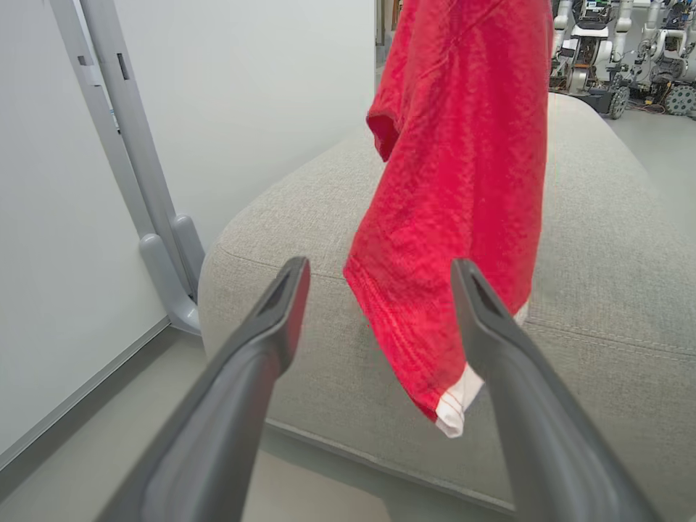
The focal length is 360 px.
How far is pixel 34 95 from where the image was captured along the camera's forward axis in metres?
0.461

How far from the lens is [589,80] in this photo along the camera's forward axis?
7.902ft

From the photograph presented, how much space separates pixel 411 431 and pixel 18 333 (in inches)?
21.19

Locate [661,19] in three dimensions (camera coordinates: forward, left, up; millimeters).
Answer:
(2256, -2136, 1662)

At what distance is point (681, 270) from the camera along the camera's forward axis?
0.286m

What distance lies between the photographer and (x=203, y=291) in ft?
1.358

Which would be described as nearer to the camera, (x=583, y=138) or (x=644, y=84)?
(x=583, y=138)

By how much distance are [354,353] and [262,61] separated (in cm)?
71.8

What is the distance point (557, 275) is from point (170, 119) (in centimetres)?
65.6

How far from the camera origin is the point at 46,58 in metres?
0.467

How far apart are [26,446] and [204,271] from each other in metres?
0.424

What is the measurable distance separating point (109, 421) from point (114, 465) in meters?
0.082

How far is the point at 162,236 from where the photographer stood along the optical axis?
2.196ft

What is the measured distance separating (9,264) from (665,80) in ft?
11.577

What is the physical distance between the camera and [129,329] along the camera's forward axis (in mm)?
642

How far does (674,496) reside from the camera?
0.855 ft

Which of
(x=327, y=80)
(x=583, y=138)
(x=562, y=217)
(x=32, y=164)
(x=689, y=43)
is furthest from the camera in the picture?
(x=689, y=43)

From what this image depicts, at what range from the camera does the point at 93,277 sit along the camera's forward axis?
22.52 inches

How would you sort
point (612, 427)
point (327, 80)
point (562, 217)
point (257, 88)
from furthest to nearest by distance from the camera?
point (327, 80) → point (257, 88) → point (562, 217) → point (612, 427)

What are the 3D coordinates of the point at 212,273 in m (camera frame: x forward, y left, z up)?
(0.401, 0.147, -0.015)

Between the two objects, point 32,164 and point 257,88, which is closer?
point 32,164

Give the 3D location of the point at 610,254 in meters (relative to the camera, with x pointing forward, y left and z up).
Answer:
(0.307, -0.238, 0.007)

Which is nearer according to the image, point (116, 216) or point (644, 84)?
point (116, 216)
